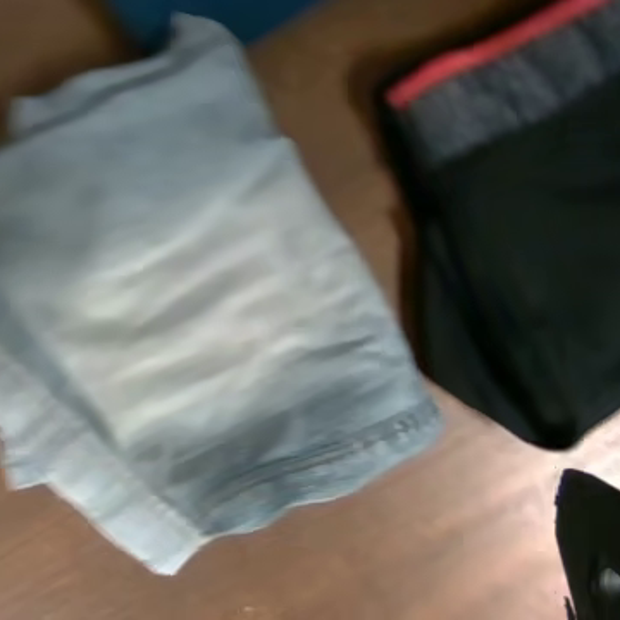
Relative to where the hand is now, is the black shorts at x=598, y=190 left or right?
right
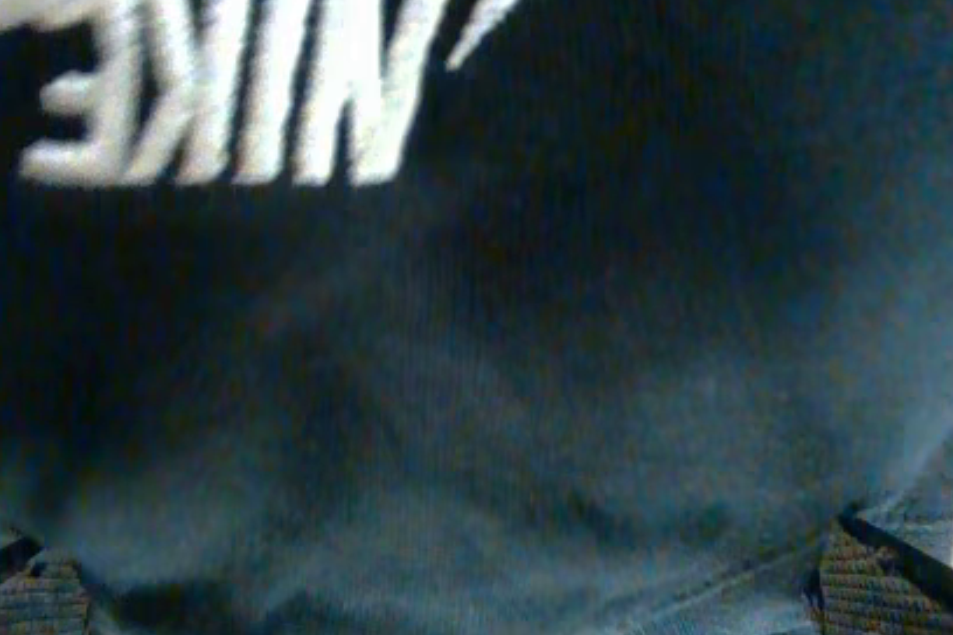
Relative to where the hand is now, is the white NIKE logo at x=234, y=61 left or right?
left
